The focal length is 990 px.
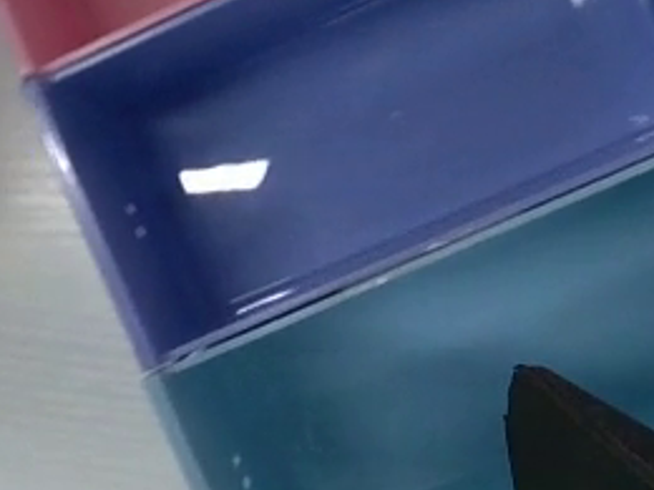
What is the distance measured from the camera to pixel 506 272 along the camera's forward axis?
299 mm

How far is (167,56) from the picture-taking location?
0.26 m

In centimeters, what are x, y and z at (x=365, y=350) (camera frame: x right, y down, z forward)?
(1.1, 3.2, 30.0)

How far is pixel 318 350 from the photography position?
30.0cm

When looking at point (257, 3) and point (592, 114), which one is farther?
point (592, 114)

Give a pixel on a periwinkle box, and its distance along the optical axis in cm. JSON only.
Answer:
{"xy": [438, 69], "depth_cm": 29.6}

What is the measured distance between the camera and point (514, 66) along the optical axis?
0.970 ft

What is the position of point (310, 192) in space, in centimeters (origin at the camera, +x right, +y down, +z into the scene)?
(-0.5, -1.6, 29.8)

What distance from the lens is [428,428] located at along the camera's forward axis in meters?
0.30

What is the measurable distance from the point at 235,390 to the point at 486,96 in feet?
0.38

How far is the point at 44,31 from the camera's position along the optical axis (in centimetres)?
24.9

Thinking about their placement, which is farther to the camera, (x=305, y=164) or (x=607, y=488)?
(x=305, y=164)

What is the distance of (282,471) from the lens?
300 mm

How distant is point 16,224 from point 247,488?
11.0 centimetres

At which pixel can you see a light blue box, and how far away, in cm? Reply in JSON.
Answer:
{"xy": [564, 345], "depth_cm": 29.9}

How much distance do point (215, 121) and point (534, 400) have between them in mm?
184

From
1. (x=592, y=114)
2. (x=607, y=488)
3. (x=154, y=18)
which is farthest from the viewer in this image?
(x=592, y=114)

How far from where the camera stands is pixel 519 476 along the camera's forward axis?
0.14 meters
